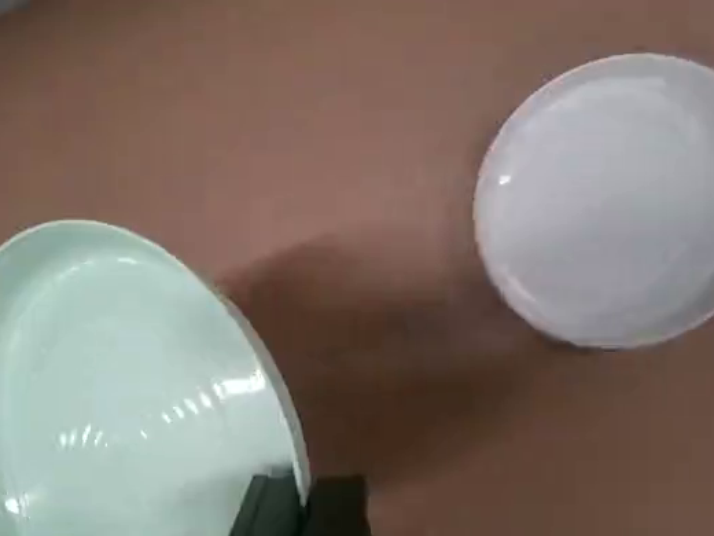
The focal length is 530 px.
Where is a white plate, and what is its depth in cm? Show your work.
Pixel: (626, 202)
Edges: (625, 55), (625, 347)
Span in pixels = 347 - 55 = 292 px
Physical span ≈ 18.4 cm
Distance from the camera = focal length * physical span / span in pixels = 530 * 18.4 / 292 = 33.4 cm
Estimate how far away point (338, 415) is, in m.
0.405
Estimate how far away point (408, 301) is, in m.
0.383
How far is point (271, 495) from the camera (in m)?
0.132
